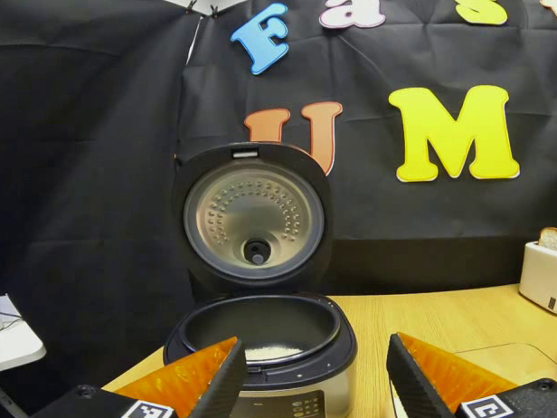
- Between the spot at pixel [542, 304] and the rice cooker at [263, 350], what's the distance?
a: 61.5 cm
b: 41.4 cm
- a
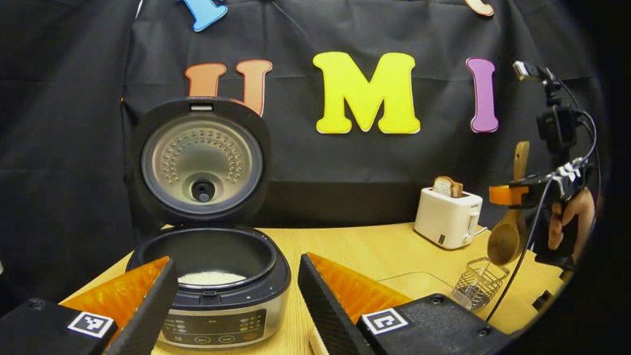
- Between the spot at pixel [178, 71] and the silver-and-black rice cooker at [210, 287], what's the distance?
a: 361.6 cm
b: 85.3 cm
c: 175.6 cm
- b
